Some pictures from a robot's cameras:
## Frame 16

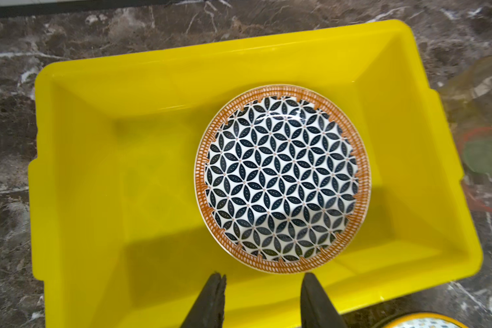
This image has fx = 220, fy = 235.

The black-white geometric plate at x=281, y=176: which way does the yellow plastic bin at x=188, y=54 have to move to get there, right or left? right
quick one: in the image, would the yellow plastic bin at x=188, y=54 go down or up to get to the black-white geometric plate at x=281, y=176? down
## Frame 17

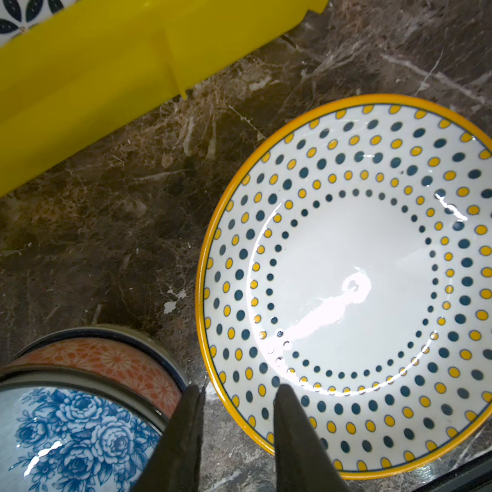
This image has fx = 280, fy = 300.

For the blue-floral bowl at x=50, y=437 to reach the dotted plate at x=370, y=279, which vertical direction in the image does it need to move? up
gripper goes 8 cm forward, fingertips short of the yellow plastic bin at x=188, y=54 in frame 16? Yes.
